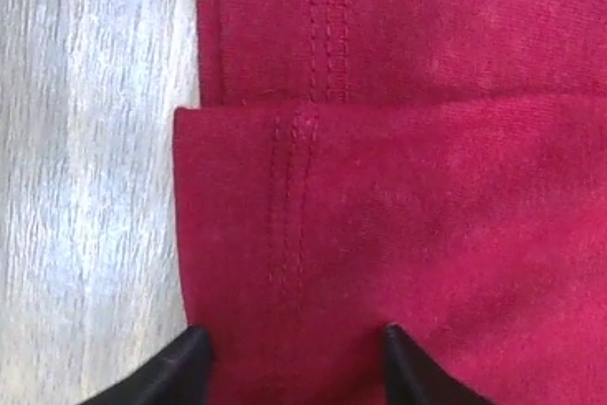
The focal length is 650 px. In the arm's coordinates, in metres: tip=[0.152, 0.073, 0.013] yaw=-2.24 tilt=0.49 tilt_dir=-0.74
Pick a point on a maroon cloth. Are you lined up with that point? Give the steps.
Maroon cloth: pixel (520, 118)
Spot straight below the gripper: (290, 340)
Offset right in the image ~ 0.047 m
Offset up in the image ~ 0.050 m
Image right, in the arm's axes = (cos(yaw), sin(yaw)) = (cos(-2.24), sin(-2.24)) = (-0.620, -0.784)
Image up, in the arm's axes = (-sin(yaw), cos(yaw)) = (0.784, -0.620)
Move = offset right * image right + offset up * image up = 0.047 * (-0.620, -0.784) + 0.050 * (0.784, -0.620) = (0.010, -0.068) m
Target = tip + move = (0.152, 0.073) + (0.010, -0.068) = (0.162, 0.005) m
Distance to move = sqrt(0.010**2 + (-0.068)**2) = 0.069 m
Lined up (within 0.02 m)? 0.069 >= 0.02, so no
